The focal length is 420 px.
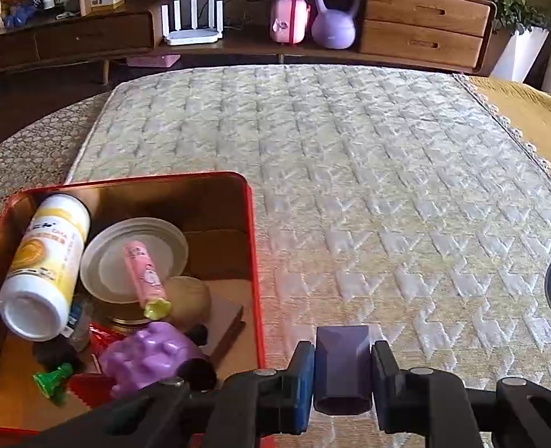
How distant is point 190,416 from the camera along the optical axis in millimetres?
85

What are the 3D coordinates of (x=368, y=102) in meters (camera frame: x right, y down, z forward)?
(0.113, -0.154, 0.510)

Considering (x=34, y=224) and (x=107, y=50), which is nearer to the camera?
(x=34, y=224)

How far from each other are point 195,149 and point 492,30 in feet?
5.05

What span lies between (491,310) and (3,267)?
0.35m

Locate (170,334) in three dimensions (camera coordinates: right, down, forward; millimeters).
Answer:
(-54, 54, 205)

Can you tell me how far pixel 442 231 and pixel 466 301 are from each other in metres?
0.07

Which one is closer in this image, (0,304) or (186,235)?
(0,304)

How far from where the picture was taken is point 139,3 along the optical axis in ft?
5.11

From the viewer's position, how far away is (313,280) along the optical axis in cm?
29.6

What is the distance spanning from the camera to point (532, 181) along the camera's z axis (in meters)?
0.40

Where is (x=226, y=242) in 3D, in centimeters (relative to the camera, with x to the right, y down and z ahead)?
(-3.6, 1.3, 31.1)

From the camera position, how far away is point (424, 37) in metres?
1.49

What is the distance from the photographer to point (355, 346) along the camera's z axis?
126 mm

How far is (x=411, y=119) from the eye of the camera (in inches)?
18.95

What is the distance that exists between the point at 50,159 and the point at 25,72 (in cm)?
197.9

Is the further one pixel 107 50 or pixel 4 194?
pixel 107 50

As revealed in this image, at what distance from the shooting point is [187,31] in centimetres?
167.4

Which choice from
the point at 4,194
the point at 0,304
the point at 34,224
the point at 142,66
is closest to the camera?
the point at 0,304

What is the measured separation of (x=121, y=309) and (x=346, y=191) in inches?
8.54

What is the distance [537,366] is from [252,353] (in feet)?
0.62

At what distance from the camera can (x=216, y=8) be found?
1.63m

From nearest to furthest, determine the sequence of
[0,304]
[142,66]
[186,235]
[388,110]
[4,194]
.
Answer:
[0,304], [186,235], [4,194], [388,110], [142,66]
